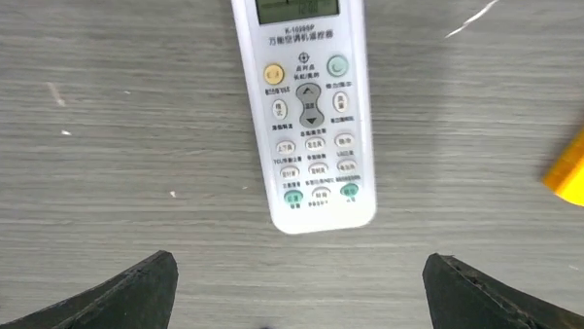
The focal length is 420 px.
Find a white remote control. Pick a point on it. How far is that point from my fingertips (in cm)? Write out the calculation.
Where the fingertips would meet: pixel (306, 262), depth ≈ 14.9 cm
White remote control: pixel (296, 12), depth ≈ 15.6 cm
Forward = object depth - fingertip depth = 15.6 - 14.9 = 0.7 cm
Right of the fingertips ≈ -0.4 cm
Down from the fingertips ≈ -9.2 cm
Total distance = √(forward² + right² + down²) = √(0.7² + (-0.4)² + (-9.2)²) = 9.2 cm
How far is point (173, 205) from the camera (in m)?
0.212
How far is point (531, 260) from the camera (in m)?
0.228
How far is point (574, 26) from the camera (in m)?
0.179
